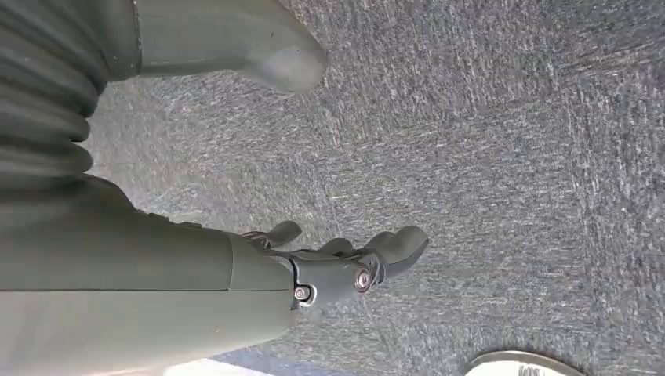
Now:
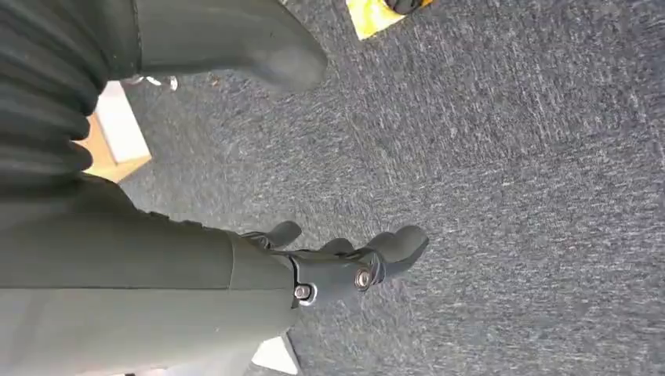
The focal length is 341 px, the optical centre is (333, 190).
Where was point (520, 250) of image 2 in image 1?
[450, 207]
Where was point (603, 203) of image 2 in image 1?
[520, 164]
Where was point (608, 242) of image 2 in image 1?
[522, 199]
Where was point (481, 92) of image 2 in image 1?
[419, 55]
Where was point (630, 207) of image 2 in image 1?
[542, 167]
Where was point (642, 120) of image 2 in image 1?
[556, 88]
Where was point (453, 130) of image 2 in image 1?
[393, 91]
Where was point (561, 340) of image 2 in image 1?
[481, 287]
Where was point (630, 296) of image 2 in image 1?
[536, 246]
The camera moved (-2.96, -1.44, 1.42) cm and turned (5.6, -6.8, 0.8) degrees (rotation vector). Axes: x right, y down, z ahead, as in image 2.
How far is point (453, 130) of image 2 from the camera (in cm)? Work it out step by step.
Same point in image 1: (393, 91)
Lens distortion: small
Without the rotation = (393, 91) rotated by (-5.6, 6.8, -0.8) degrees = (433, 123)
Parallax in x = 433 - 453 = -20 px
Pixels from centre = 433 - 333 = 100 px
Depth = (focal length · move right - pixels from centre · move ahead) / parallax = (341 · (-2.96) - 100 · 1.42) / (-20) = (-1009.36 - 142) / (-20) = -1151.36 / (-20) = 57.6 cm
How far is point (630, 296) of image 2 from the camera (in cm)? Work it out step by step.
Same point in image 1: (536, 246)
Lens distortion: small
Without the rotation = (536, 246) rotated by (-5.6, 6.8, -0.8) degrees = (602, 284)
Parallax in x = 602 - 630 = -28 px
Pixels from centre = 602 - 333 = 269 px
Depth = (focal length · move right - pixels from centre · move ahead) / parallax = (341 · (-2.96) - 269 · 1.42) / (-28) = (-1009.36 - 381.98) / (-28) = -1391.34 / (-28) = 49.7 cm
